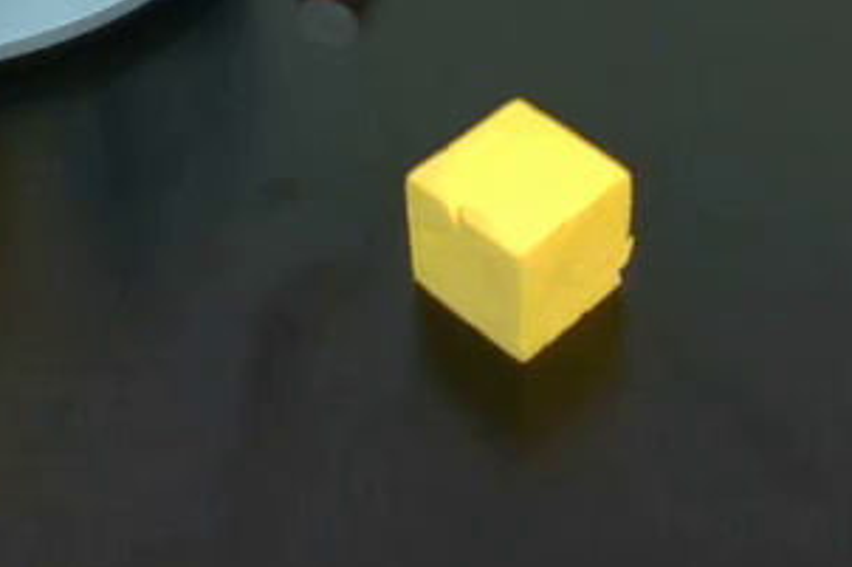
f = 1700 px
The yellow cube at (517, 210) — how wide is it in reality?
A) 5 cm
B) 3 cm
A) 5 cm

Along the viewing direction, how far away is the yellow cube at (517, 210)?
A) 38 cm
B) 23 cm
A) 38 cm

